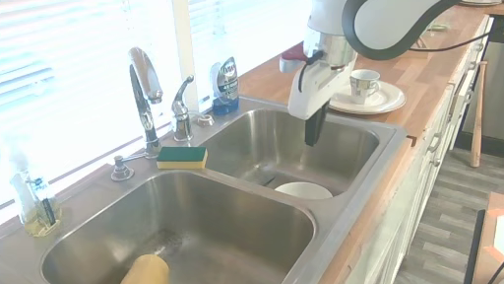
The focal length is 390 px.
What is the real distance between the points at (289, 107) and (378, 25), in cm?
19.6
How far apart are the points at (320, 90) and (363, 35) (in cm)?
15.1
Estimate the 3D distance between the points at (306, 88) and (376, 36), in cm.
14.3
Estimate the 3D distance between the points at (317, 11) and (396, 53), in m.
0.158
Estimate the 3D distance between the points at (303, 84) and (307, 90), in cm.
1.1
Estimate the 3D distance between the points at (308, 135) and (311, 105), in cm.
11.8
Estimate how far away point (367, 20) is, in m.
0.482
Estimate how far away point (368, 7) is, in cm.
47.7
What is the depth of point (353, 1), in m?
0.494
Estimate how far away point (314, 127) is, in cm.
71.6
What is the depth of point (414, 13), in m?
0.464
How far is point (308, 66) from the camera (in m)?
0.592
